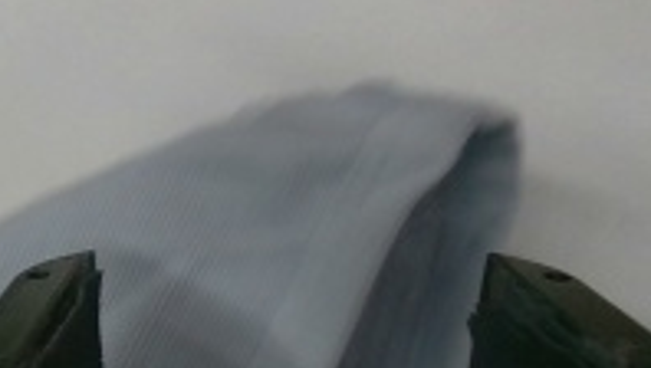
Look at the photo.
Q1. How much distance separates the camera from the spot at column 586, row 146?
1. 0.047 m
2. 0.181 m
3. 0.353 m
4. 0.092 m
A1. 2. 0.181 m

Q2. Verify: the spot at column 8, row 264 has smaller depth from the camera than the spot at column 96, row 54.
1. Yes
2. No
A2. 1. Yes

Q3. distance from camera to the spot at column 586, row 106?
1. 0.092 m
2. 0.045 m
3. 0.377 m
4. 0.186 m
A3. 4. 0.186 m

Q4. i need the depth for the spot at column 547, row 241
1. 0.786 m
2. 0.169 m
3. 0.078 m
4. 0.364 m
A4. 2. 0.169 m

Q5. Given 0.3 m, is the spot at column 103, row 123 nearer the camera than that?
1. No
2. Yes
A5. 2. Yes

